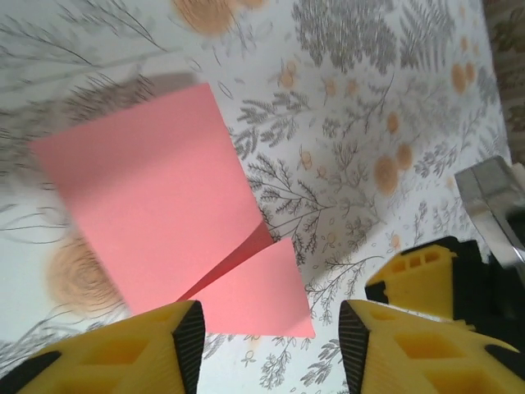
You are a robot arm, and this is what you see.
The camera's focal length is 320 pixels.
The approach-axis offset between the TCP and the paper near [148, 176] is 3.5 in.
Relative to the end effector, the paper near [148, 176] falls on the left.
